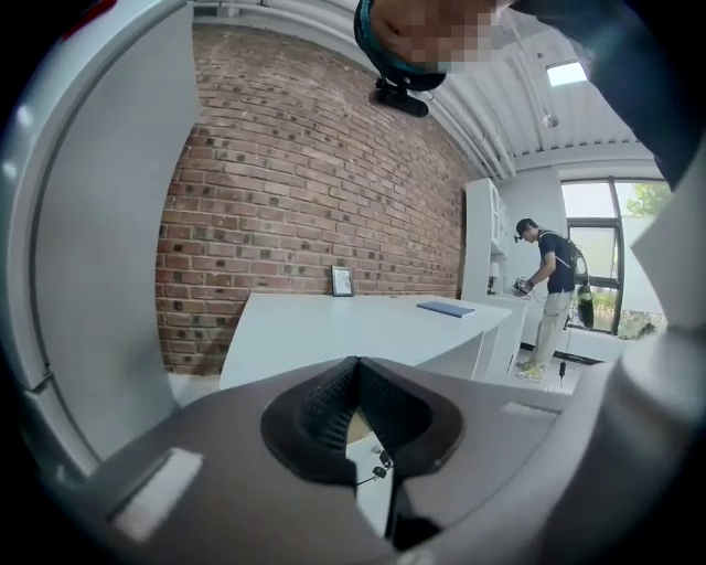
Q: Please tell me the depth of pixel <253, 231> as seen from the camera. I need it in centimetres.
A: 61
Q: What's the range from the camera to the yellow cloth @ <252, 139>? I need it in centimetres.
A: yellow cloth not found
